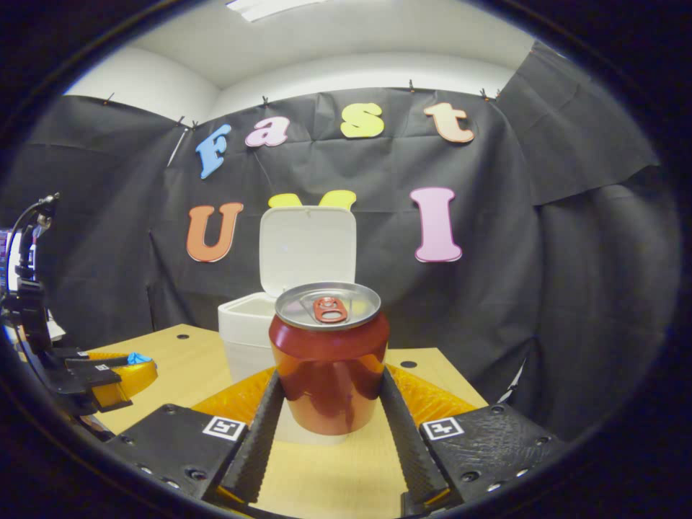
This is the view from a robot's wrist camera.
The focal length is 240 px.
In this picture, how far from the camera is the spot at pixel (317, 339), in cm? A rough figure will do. 9
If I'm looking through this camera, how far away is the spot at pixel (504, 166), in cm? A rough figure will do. 69
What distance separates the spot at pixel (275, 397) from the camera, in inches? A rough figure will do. 4
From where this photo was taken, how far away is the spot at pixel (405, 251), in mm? 771
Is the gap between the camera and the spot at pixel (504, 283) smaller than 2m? yes
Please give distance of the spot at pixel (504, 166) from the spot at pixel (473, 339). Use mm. 787
